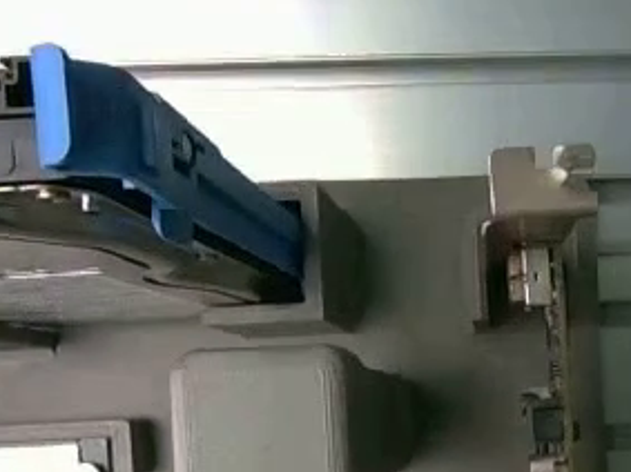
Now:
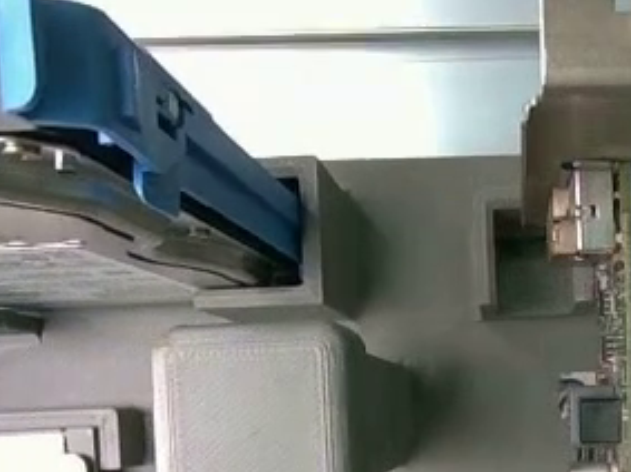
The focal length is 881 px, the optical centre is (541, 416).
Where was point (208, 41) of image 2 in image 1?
[214, 67]
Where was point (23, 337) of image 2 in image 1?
[39, 351]
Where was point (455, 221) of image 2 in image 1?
[451, 239]
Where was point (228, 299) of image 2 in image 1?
[234, 316]
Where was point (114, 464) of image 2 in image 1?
out of view
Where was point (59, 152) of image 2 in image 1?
[85, 196]
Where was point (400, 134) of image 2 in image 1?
[397, 156]
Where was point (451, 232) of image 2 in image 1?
[446, 250]
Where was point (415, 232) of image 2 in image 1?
[412, 250]
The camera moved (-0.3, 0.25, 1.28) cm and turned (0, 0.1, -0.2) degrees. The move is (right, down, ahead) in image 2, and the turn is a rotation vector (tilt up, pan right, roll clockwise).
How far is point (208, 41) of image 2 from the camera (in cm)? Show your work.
Same point in image 1: (214, 67)
Lens distortion: small
With the camera's turn undone = (214, 67) rotated by (0, -0.1, 0.2) degrees = (213, 66)
Parallax in y = 66 - 41 = 25 px
Pixels from centre = 66 - 416 = -350 px
Depth = (focal length * move down - pixels from centre * move ahead) / parallax = (881 * 0.25 - (-350) * 1.28) / 25 = (220.25 - (-448)) / 25 = 668.25 / 25 = 26.7 cm
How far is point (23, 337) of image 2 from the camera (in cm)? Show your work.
Same point in image 1: (39, 351)
Lens distortion: too large to triangulate
Depth ≈ 25.6 cm
